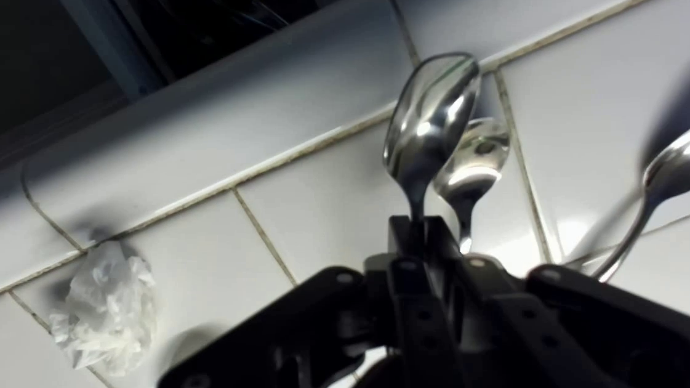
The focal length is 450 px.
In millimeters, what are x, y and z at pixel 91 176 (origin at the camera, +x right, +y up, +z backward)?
(-97, 7, -172)

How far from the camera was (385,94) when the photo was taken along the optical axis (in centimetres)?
16.8

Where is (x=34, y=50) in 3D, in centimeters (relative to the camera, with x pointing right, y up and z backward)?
(-66.9, 31.0, -96.0)

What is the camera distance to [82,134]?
0.175 meters

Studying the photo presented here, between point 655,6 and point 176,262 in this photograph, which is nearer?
point 655,6

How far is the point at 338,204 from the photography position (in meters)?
0.190

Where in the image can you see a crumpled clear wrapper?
[110, 307]

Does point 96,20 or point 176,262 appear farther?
point 96,20

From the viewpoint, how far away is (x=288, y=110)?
16.7 centimetres

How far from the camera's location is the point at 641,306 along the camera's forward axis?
0.355ft

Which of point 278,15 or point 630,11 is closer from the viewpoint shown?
point 630,11

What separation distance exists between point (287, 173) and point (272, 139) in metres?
0.016

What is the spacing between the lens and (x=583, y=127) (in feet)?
0.600

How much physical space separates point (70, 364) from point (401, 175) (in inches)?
7.40

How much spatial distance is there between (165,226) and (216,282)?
0.115ft

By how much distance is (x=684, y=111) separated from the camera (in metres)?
0.184

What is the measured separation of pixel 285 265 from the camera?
202 millimetres

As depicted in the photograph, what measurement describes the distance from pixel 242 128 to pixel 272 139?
0.040ft
